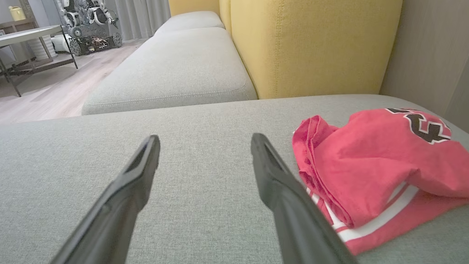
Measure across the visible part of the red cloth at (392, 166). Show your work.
Real size ≈ 13.7 cm
Opposite edges: (369, 110), (416, 225)
Size in the image = √((416 − 369)² + (225 − 110)²) = 124 px
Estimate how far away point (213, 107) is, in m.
0.492
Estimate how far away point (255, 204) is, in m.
0.260
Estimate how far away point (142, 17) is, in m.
3.608
